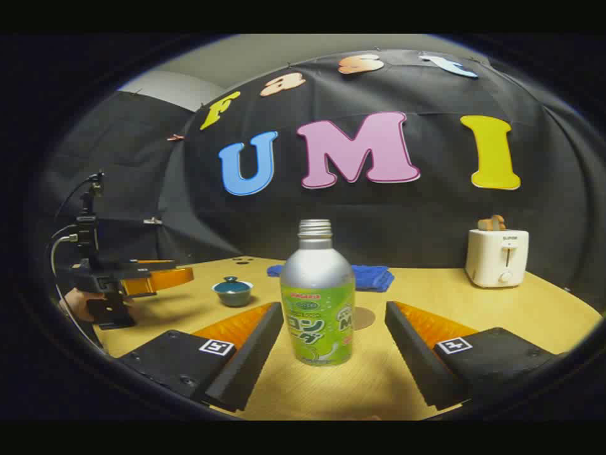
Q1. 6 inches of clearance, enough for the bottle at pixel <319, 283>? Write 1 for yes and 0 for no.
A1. 1

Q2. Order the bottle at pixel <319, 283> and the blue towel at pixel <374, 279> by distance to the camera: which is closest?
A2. the bottle

